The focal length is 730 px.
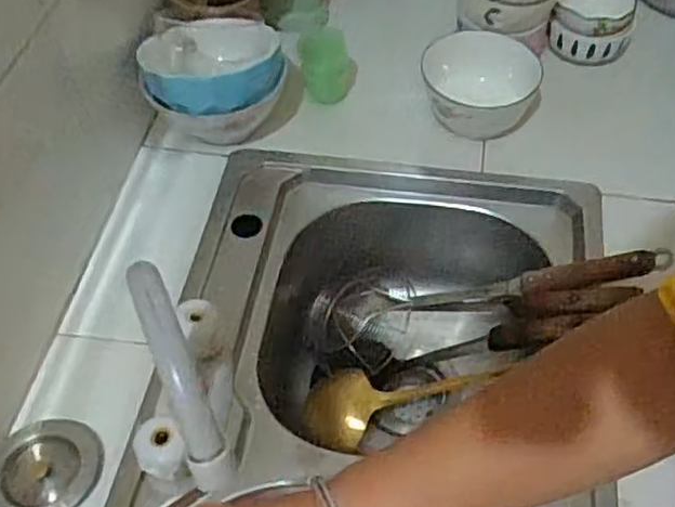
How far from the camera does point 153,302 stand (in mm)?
396

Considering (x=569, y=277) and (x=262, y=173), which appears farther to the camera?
(x=262, y=173)

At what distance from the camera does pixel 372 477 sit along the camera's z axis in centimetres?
36.0

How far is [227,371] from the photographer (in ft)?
2.08

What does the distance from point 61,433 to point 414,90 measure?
0.54 metres

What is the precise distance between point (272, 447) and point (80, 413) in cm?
17.8

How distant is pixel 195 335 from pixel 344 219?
24.4 cm

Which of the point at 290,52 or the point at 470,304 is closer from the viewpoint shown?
the point at 470,304

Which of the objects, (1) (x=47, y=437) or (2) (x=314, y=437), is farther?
(2) (x=314, y=437)

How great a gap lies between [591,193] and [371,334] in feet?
0.91

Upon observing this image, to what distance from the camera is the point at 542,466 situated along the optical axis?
0.36m

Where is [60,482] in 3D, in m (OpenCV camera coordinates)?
(-0.220, 0.185, 0.610)

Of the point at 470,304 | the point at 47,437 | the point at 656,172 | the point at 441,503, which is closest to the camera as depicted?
the point at 441,503

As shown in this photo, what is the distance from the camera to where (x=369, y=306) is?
2.537 ft

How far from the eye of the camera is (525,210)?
0.76 m

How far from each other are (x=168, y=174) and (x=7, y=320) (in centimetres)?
22.9

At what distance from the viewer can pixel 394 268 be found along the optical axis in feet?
2.72

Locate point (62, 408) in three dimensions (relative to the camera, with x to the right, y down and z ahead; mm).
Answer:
(-245, 142, 690)

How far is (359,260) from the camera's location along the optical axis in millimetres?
828

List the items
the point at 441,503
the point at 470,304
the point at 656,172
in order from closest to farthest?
the point at 441,503
the point at 470,304
the point at 656,172

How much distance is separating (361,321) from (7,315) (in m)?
0.37

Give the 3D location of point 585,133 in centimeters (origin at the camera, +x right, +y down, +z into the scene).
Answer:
(34.7, -16.7, 98.9)

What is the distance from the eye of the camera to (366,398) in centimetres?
71.7
